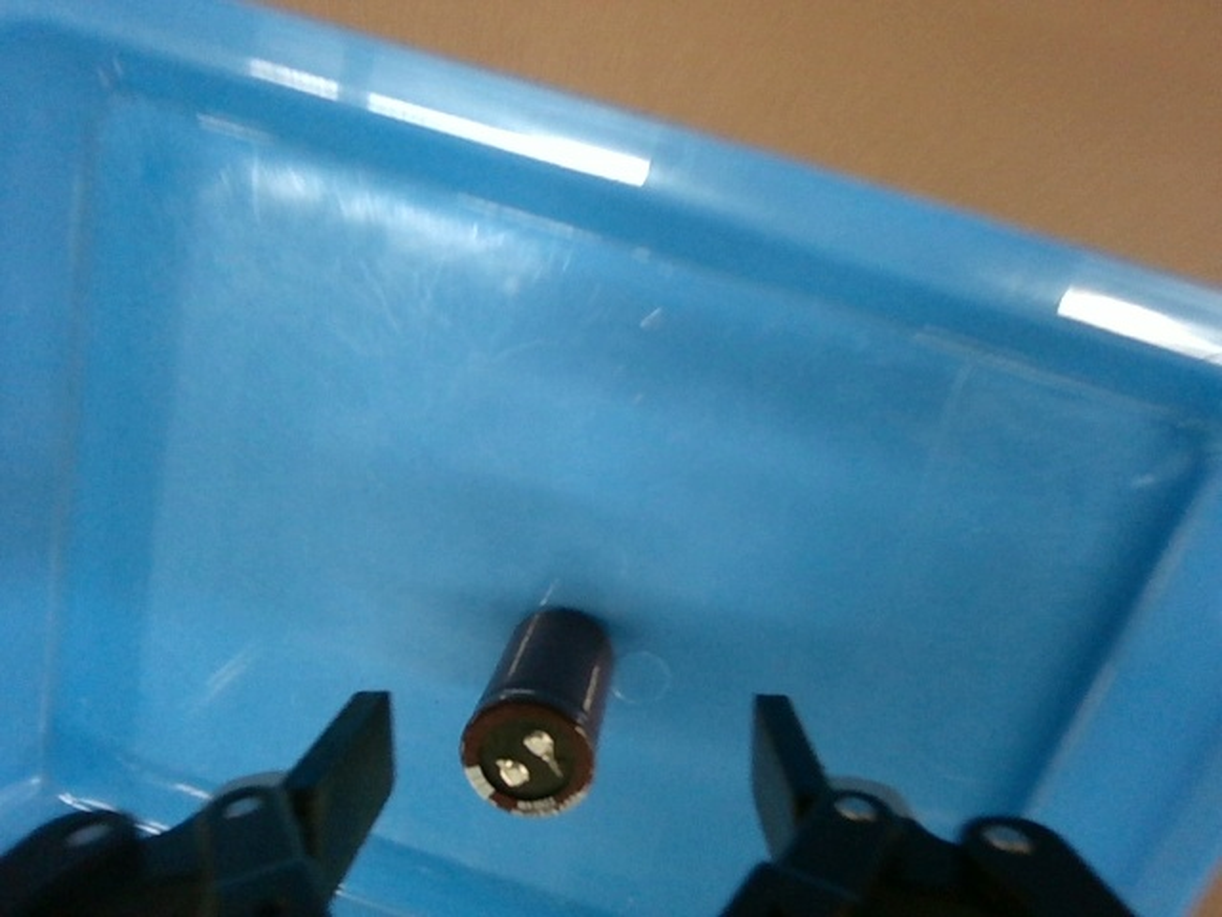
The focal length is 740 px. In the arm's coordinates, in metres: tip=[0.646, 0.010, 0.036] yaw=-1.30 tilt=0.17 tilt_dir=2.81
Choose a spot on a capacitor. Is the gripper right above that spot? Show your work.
Capacitor: at (531, 726)
Spot straight below the gripper: (570, 746)
Gap right in the picture ≈ -0.007 m
Gap up in the picture ≈ 0.008 m
Picture right, in the arm's axes = (cos(yaw), sin(yaw)) = (cos(-1.30), sin(-1.30)) = (0.267, -0.964)
Picture up, in the arm's axes = (-sin(yaw), cos(yaw)) = (0.964, 0.267)
Move = gap right · picture right + gap up · picture up = -0.007 · (0.267, -0.964) + 0.008 · (0.964, 0.267) = (0.006, 0.009) m
New position = tip + move = (0.646, 0.010) + (0.006, 0.009) = (0.652, 0.019) m
Length of the move = √(0.006² + 0.009²) = 0.011 m
Lined up (within 0.02 m)? 0.011 < 0.02, so yes
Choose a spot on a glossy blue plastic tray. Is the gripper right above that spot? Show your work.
Glossy blue plastic tray: at (396, 348)
Spot straight below the gripper: (570, 746)
Gap right in the picture ≈ -0.047 m
Gap up in the picture ≈ 0.086 m
Picture right, in the arm's axes = (cos(yaw), sin(yaw)) = (cos(-1.30), sin(-1.30)) = (0.267, -0.964)
Picture up, in the arm's axes = (-sin(yaw), cos(yaw)) = (0.964, 0.267)
Move = gap right · picture right + gap up · picture up = -0.047 · (0.267, -0.964) + 0.086 · (0.964, 0.267) = (0.070, 0.068) m
New position = tip + move = (0.646, 0.010) + (0.070, 0.068) = (0.716, 0.078) m
Length of the move = √(0.070² + 0.068²) = 0.098 m
Lined up (within 0.02 m)? 0.098 ≥ 0.02, so no
